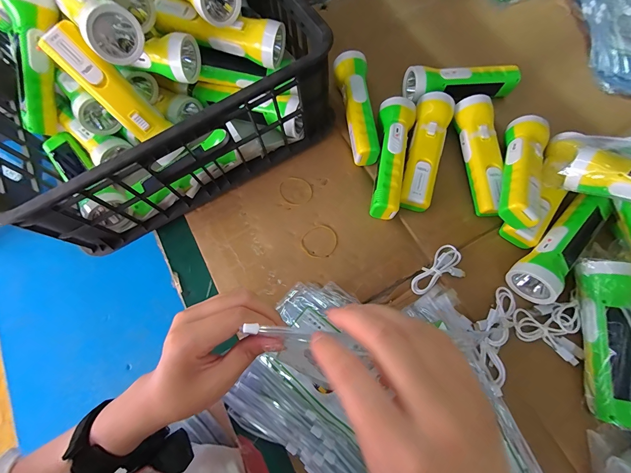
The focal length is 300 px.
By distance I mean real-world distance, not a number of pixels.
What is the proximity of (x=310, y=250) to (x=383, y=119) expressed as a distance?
20.7cm

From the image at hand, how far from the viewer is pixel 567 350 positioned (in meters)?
0.348

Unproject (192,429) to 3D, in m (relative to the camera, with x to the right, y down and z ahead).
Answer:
(-0.176, 0.275, 0.430)

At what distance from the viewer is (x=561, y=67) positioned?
1.681ft

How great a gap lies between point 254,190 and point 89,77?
0.724ft

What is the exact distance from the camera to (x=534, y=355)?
1.146ft

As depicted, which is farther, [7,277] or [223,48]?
[7,277]

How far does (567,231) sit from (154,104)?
563 mm

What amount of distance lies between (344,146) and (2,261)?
57.43 inches

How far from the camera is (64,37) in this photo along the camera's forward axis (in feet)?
1.036

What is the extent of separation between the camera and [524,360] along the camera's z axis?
1.154 feet

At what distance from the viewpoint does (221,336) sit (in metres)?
0.213

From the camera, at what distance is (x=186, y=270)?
1.313ft

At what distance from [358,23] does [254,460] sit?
700 millimetres

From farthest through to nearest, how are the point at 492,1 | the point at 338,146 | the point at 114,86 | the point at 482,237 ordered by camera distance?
the point at 492,1, the point at 338,146, the point at 482,237, the point at 114,86

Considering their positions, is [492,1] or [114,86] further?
[492,1]

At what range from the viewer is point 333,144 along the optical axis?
0.451 metres

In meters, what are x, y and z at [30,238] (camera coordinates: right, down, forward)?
(-1.115, 0.009, 1.179)

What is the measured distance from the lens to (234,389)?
321 mm

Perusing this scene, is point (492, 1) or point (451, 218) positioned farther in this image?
point (492, 1)

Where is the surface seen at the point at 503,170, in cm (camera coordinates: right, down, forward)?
(24.4, -8.6, 39.2)

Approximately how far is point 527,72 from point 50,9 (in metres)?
0.699

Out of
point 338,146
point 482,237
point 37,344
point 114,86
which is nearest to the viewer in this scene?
point 114,86
